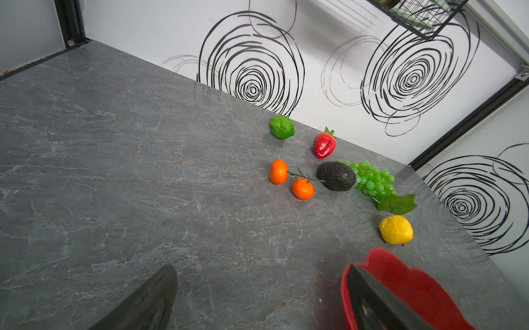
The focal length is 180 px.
Would you mind estimating how wide the dark fruit is? I need it in m. Answer in JSON.
Answer:
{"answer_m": 0.078}
Find the real distance, not the image one, between the dark fruit near (x=339, y=175) and the small lemon near (x=395, y=227). I need it in m. Answer in JSON.
Answer:
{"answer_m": 0.138}
